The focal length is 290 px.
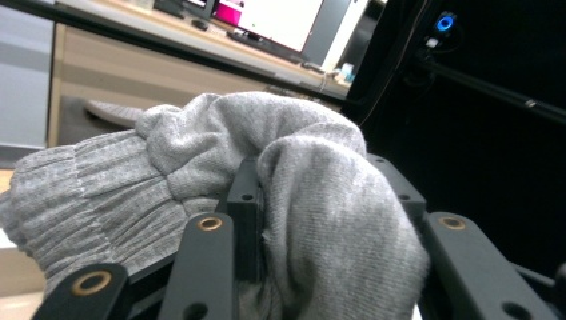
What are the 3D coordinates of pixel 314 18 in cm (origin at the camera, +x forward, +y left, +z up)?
(188.0, -20.0, 92.7)

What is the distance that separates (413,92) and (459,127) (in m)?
0.318

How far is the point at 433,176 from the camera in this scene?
1.406m

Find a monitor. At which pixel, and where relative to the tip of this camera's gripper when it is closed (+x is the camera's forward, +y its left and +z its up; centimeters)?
[280,20], offset (167.5, 2.6, 87.3)

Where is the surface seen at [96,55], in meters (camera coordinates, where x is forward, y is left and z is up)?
(1.176, 0.764, 0.429)

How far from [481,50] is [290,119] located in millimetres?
1538

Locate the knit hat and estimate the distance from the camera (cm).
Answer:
(200, 146), 11.2 cm

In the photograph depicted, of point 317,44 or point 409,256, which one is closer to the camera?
point 409,256

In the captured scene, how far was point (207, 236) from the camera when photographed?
0.224 ft

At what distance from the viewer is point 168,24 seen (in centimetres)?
121.1

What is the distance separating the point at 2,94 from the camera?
1081mm

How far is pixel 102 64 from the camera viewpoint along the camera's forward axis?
47.39 inches

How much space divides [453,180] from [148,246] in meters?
1.475

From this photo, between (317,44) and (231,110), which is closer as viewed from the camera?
(231,110)

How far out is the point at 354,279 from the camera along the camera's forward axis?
6.8 cm

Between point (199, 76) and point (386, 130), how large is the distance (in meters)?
1.043

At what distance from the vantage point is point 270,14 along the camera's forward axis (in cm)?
174.0

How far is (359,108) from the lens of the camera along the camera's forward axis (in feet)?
5.166

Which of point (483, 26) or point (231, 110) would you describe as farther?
point (483, 26)
